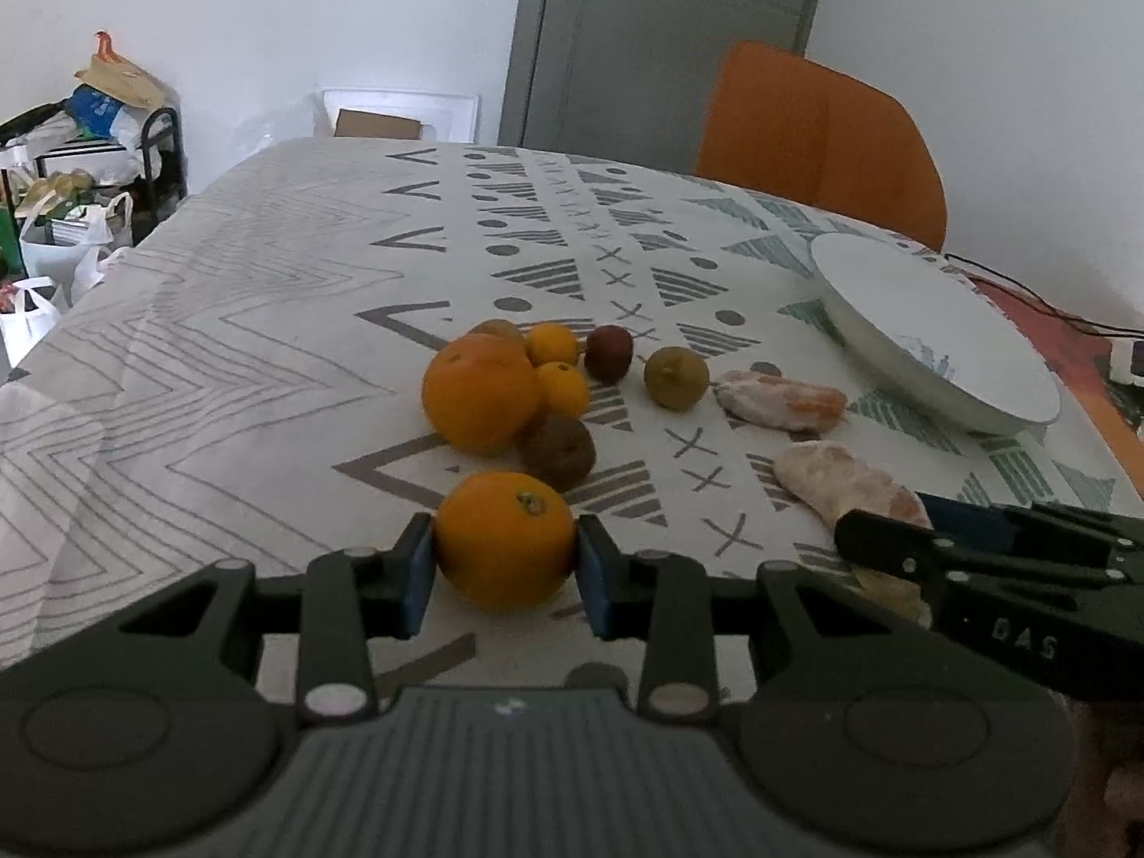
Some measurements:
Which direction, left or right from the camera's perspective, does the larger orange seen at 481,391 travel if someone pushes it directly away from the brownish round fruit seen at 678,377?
left
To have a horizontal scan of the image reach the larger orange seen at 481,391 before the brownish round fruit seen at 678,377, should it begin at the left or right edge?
left
